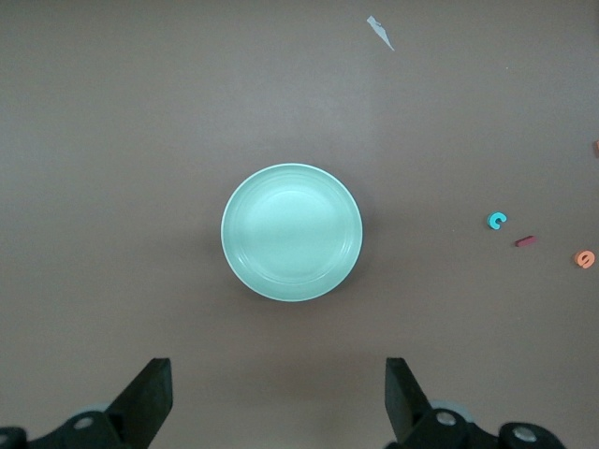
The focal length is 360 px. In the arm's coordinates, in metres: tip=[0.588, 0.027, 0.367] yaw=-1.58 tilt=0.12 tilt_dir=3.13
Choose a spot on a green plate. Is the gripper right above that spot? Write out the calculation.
Green plate: pixel (292, 224)
Going straight down, the gripper lands at: (295, 219)
Offset right in the image ≈ -0.005 m
Offset up in the image ≈ -0.007 m
Image right, in the arm's axes = (cos(yaw), sin(yaw)) = (cos(-1.58), sin(-1.58)) = (-0.009, -1.000)
Image up, in the arm's axes = (-sin(yaw), cos(yaw)) = (1.000, -0.009)
Move = offset right × image right + offset up × image up = -0.005 × (-0.009, -1.000) + (-0.007) × (1.000, -0.009) = (-0.007, 0.005) m
Target = tip + move = (0.588, 0.027) + (-0.007, 0.005) = (0.581, 0.032) m
Length of the move = √((-0.007)² + 0.005²) = 0.009 m
Lined up (within 0.02 m)? 0.009 < 0.02, so yes
